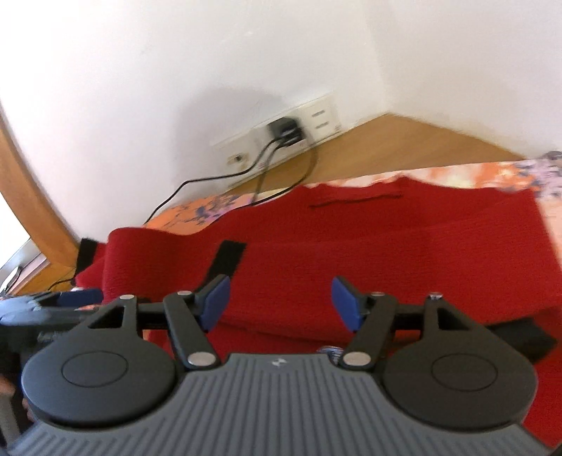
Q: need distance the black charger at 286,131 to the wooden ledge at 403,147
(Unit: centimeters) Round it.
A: 21 centimeters.
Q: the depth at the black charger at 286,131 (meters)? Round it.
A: 0.43 meters.
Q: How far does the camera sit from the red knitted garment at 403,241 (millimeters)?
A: 237 millimeters.
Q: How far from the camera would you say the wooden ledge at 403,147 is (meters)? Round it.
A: 0.43 meters.
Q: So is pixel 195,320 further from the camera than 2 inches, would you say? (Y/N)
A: Y.
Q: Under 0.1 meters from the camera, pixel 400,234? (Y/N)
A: N.
